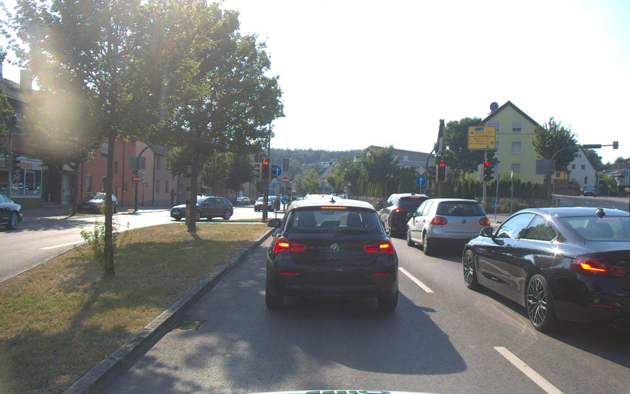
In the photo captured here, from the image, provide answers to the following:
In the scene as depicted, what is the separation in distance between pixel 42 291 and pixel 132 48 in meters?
3.47

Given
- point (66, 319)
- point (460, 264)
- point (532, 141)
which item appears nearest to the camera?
point (66, 319)

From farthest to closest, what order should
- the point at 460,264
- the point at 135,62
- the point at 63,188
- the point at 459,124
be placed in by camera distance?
1. the point at 459,124
2. the point at 63,188
3. the point at 460,264
4. the point at 135,62

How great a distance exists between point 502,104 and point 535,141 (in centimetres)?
1114

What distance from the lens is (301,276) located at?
642cm

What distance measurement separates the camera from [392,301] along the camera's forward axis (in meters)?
6.99

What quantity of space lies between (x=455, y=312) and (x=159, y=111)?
5.45 meters

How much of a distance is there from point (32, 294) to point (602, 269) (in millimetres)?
6986

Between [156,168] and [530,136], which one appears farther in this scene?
[530,136]

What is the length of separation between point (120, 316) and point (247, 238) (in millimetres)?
10866

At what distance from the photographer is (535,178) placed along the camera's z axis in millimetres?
69851

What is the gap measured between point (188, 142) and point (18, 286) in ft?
33.2

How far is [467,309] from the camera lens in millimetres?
7316

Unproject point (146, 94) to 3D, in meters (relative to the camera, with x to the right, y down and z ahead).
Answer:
(-2.69, -1.47, 8.21)

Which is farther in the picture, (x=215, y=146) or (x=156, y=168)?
(x=156, y=168)

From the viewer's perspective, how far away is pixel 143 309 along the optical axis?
6364 mm

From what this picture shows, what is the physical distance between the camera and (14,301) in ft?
21.7

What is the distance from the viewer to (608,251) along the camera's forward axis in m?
5.40

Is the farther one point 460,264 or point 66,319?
point 460,264

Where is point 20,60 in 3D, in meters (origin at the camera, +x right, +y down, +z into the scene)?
(-4.22, -1.79, 7.47)

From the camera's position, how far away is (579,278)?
18.3 ft

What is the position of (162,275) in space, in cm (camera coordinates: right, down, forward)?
(-261, 129, 878)

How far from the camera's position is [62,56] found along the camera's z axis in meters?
7.05
